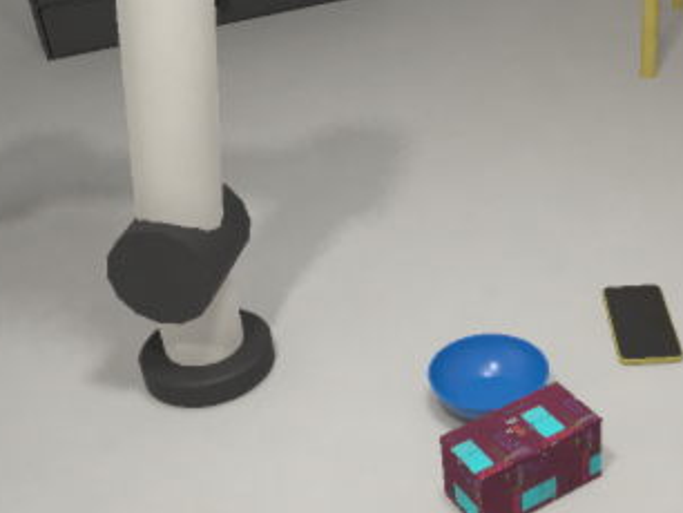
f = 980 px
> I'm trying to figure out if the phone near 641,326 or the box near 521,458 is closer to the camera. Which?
The box is nearer the lens.
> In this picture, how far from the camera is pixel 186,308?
Roughly 987mm from the viewpoint.
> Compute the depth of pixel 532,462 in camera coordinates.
I'd say 825mm.
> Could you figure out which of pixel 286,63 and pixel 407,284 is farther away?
Pixel 286,63 is the farther one.
